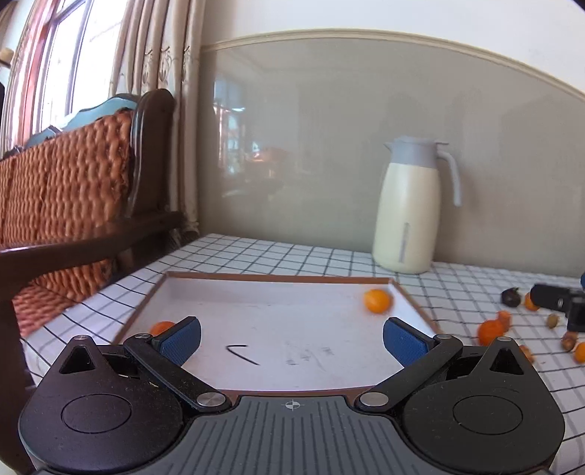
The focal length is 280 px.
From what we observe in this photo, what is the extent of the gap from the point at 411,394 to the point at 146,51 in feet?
3.135

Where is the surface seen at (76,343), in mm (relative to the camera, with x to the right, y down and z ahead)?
(-76, 36, 70)

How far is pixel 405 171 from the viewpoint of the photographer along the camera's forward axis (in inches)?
19.65

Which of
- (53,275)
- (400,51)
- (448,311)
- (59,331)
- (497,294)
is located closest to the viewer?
(59,331)

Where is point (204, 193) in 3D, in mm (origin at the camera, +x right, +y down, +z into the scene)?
(-253, -128, 773)

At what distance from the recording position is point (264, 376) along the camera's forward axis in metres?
0.253

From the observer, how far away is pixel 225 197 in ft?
2.492

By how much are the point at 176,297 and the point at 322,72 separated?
0.608 m

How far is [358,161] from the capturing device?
2.117ft

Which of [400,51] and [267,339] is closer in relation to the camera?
[267,339]

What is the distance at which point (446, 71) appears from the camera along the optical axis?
1.722 ft

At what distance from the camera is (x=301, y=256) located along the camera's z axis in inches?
24.04

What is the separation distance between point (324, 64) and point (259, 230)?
1.573 ft

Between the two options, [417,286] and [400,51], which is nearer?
[417,286]

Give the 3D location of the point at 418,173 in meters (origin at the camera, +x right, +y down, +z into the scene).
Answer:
(0.243, -0.126, 0.489)

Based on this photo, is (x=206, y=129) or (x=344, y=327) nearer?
(x=344, y=327)

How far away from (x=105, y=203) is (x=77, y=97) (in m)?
0.997

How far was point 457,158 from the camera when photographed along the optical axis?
574 mm

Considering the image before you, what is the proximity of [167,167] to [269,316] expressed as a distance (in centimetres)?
55.4

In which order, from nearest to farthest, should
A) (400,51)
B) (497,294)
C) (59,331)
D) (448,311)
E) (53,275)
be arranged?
(59,331)
(448,311)
(497,294)
(400,51)
(53,275)

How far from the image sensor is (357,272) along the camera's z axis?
0.536 m

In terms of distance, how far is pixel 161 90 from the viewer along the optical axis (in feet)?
1.985

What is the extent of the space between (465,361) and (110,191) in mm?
741
